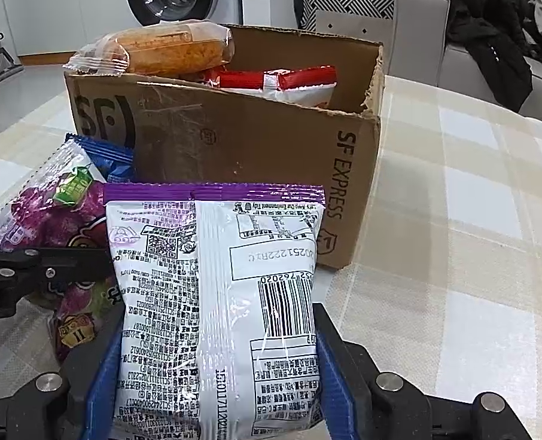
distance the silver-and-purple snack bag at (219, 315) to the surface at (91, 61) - 20.7 centimeters
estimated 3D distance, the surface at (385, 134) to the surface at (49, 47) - 282.9 centimeters
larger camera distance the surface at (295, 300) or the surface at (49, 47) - the surface at (49, 47)
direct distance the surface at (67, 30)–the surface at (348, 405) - 281.7 centimeters
